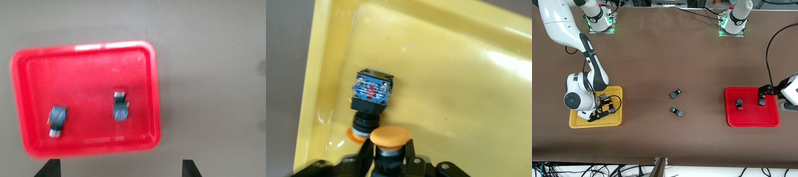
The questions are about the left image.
What's the left/right, up/down, in/out move that gets the jaws onto the red tray @ (x=91, y=79)? Reply in plain English.
Answer:
To get to the red tray @ (x=91, y=79): 98mm to the left, 49mm up and 346mm forward.
